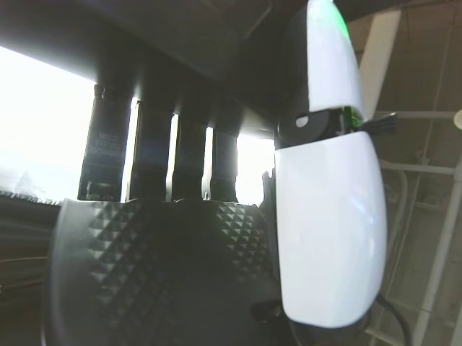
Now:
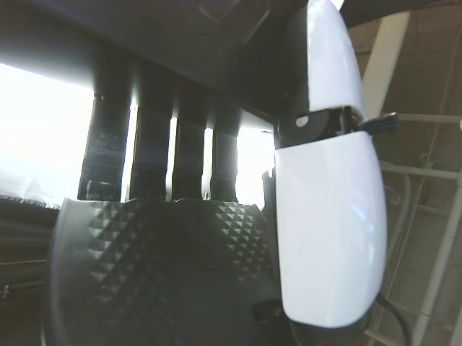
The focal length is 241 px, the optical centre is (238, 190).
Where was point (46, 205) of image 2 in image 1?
[38, 200]
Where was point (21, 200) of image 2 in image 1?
[12, 195]
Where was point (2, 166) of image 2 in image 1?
out of view
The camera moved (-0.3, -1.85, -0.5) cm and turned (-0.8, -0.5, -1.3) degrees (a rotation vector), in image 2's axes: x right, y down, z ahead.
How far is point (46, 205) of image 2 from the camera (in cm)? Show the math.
Match in image 1: (38, 200)
Lens distortion: too large to triangulate
Estimated depth ≈ 33.8 cm
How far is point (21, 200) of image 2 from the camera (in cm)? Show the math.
Match in image 1: (12, 195)
Lens distortion: too large to triangulate
Estimated depth ≈ 31.5 cm
